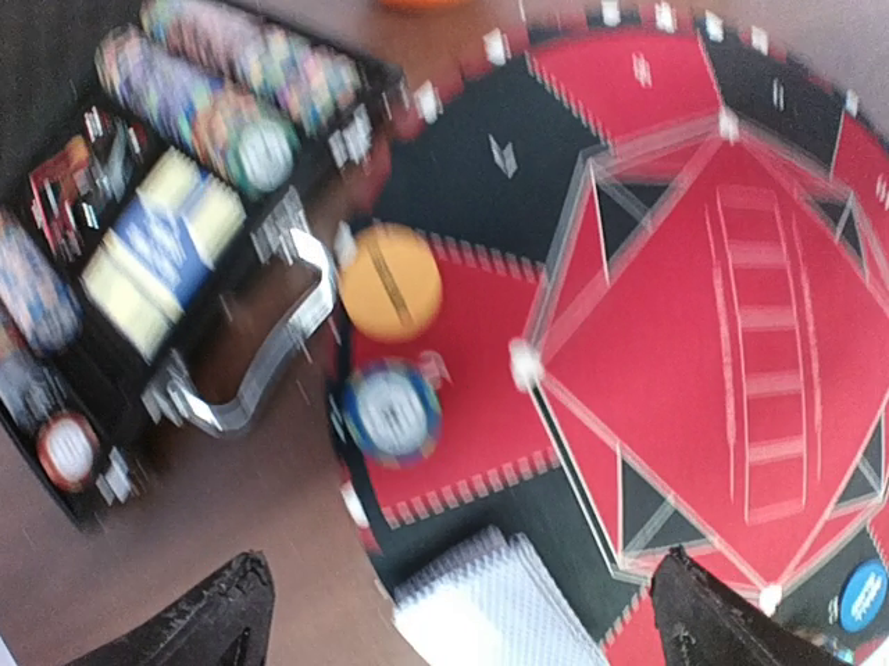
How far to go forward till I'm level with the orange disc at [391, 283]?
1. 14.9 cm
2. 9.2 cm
1
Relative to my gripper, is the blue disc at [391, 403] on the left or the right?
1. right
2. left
2
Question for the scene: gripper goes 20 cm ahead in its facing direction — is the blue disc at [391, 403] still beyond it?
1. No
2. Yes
1
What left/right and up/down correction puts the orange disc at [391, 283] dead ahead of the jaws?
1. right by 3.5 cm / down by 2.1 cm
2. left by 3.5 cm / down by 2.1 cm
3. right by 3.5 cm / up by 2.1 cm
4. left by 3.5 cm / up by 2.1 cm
4
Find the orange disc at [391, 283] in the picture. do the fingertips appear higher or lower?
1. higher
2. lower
2
